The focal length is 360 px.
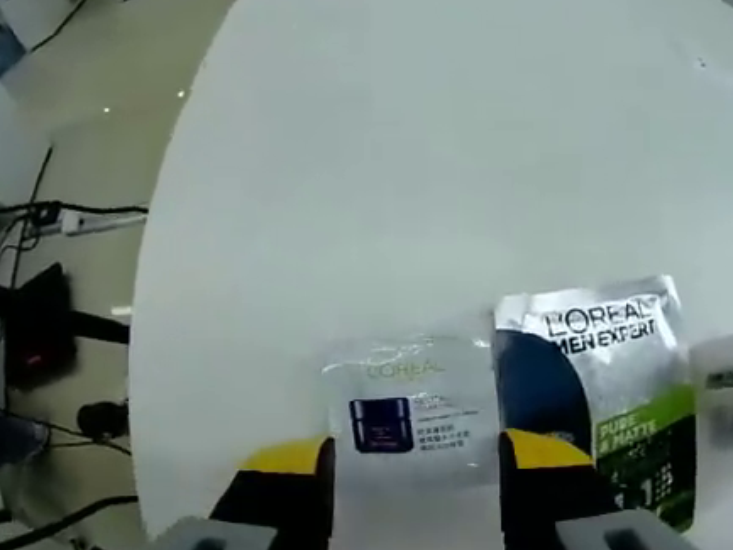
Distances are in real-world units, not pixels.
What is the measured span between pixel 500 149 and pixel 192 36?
1.703 metres

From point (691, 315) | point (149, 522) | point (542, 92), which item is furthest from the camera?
point (542, 92)

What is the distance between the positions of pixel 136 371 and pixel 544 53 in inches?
11.83

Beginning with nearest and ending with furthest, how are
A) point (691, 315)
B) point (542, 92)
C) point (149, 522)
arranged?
1. point (149, 522)
2. point (691, 315)
3. point (542, 92)

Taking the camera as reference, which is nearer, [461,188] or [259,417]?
[259,417]

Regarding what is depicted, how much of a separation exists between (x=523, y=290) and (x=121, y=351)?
3.490 ft

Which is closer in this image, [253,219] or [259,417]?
[259,417]

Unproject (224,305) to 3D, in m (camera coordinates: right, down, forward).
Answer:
(-0.061, 0.013, 0.143)

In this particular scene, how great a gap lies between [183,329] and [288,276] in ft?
0.175

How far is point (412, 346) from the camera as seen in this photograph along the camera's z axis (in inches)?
5.42

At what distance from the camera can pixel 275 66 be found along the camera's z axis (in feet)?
0.593

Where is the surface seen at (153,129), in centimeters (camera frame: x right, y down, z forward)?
(-80.5, -52.6, 107.4)

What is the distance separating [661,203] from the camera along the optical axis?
0.155 meters

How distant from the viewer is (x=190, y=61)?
116.3cm

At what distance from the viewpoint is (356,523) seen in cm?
11.8

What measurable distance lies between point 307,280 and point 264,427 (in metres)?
0.062

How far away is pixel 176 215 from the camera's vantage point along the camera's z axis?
0.509 ft

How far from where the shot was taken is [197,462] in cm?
12.5

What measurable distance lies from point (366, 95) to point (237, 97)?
7.3 centimetres

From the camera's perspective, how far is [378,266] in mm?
147

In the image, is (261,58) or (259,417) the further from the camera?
(261,58)

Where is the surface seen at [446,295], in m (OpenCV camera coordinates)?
(0.032, 0.008, 0.143)

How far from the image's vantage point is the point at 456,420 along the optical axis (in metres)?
0.129
